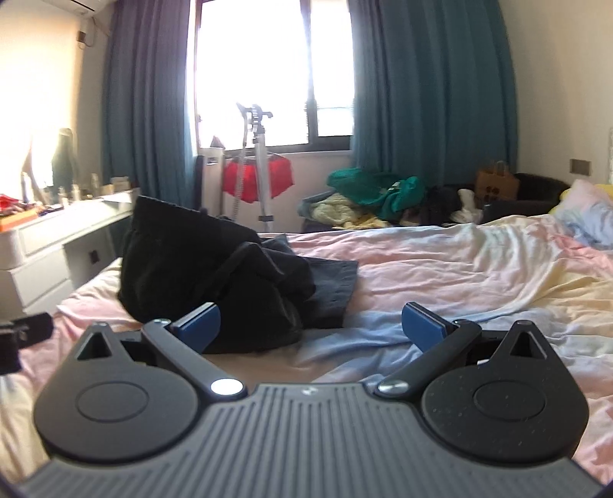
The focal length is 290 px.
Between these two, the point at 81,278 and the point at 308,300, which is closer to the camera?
the point at 308,300

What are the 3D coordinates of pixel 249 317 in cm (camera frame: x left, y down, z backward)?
(7.7, 9.5, -33.5)

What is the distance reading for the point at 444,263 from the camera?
23.51 inches

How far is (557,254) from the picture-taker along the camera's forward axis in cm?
56.5

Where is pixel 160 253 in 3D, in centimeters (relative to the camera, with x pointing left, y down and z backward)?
(19.0, 1.7, -32.4)

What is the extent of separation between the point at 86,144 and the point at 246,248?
209.5 cm

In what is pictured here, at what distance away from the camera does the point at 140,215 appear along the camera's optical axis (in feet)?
1.14

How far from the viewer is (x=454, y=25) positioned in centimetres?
145.4

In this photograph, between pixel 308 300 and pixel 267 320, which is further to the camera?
pixel 308 300

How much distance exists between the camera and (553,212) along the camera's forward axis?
93.9 cm

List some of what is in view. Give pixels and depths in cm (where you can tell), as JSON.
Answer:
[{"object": "pillow", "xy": [586, 218]}, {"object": "paper bag", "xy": [496, 184], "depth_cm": 153.0}]

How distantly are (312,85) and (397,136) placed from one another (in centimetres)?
72.1

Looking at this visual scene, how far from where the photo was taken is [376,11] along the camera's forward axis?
146.3 cm

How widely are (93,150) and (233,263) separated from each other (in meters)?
2.14

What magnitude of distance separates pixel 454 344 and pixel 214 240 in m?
0.32

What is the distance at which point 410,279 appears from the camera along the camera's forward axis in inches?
21.48

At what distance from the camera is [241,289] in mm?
340

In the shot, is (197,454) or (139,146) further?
(139,146)
